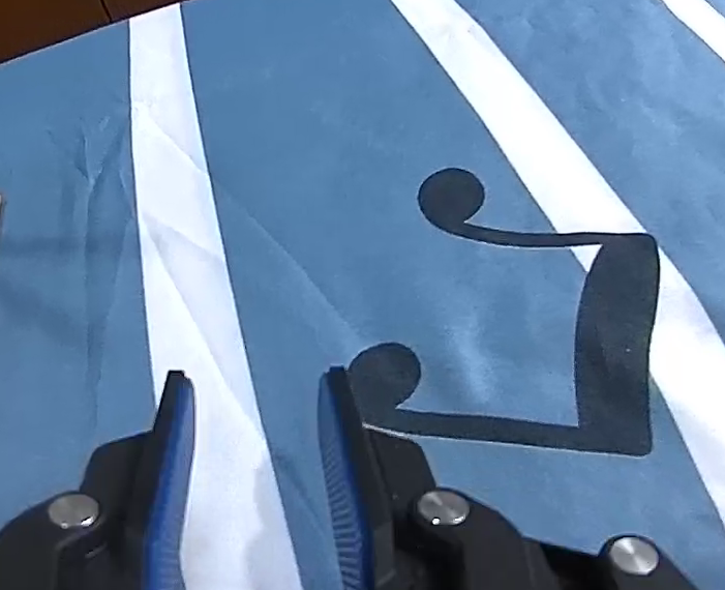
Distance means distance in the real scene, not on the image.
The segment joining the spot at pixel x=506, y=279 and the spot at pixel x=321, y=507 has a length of 3.4 inches.
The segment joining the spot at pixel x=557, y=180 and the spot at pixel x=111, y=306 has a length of 6.1 inches.
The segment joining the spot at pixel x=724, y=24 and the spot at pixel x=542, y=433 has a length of 9.3 inches.
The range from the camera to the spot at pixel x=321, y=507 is 6.0 inches.
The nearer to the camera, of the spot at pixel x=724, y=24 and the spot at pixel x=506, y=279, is the spot at pixel x=506, y=279.
